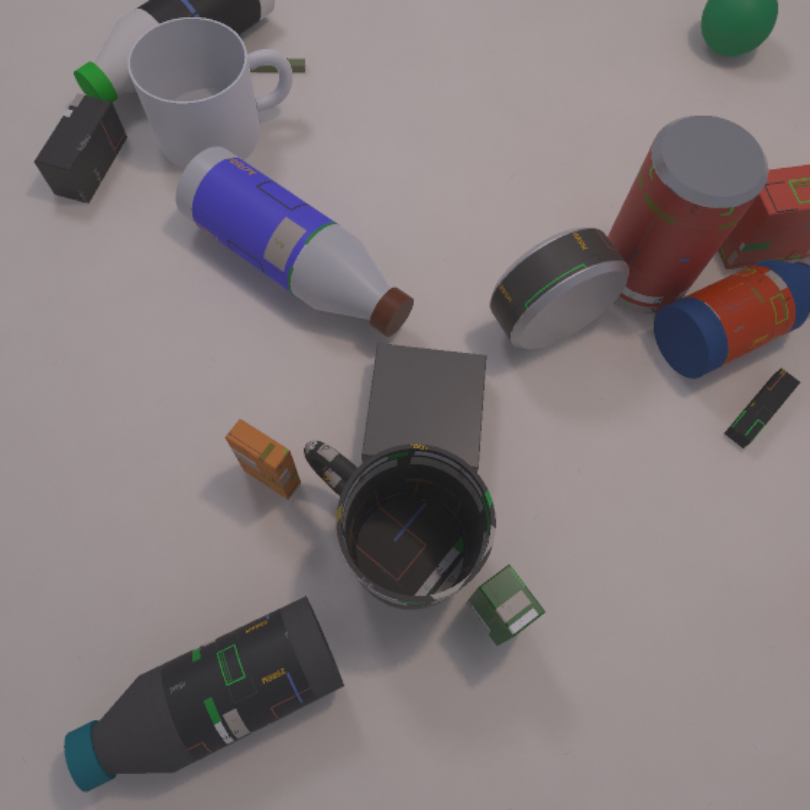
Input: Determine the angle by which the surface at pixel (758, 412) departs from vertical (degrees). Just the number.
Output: 89
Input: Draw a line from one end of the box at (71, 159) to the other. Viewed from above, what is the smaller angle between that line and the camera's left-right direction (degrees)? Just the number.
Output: 74
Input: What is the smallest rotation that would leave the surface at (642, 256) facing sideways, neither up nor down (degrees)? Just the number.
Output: 0
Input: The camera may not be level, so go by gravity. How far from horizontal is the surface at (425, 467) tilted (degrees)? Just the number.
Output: 86
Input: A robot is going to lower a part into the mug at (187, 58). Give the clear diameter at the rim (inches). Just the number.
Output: 3
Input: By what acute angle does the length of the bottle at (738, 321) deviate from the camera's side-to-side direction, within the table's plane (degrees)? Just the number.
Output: 27
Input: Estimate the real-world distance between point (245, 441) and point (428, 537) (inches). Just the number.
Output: 5
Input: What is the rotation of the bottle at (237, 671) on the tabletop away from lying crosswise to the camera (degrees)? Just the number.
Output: 26
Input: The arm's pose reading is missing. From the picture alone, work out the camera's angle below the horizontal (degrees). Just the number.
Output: 67
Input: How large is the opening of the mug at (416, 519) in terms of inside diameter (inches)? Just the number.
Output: 3
